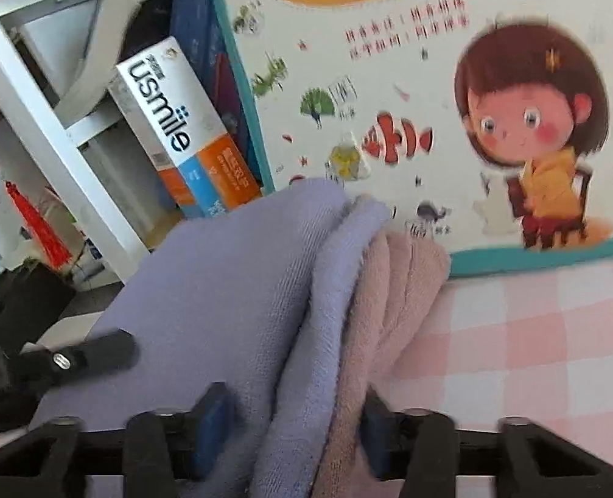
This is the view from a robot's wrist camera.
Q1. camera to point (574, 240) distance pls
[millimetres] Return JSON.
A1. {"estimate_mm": 185}

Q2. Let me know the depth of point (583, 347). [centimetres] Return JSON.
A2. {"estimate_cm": 15.2}

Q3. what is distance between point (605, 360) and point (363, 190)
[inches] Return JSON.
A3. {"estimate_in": 5.8}

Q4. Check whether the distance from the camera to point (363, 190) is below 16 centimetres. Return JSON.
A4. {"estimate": false}

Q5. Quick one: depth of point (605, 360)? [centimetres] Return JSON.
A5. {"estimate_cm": 14.2}

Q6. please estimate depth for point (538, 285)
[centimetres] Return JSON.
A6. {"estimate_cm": 19.0}

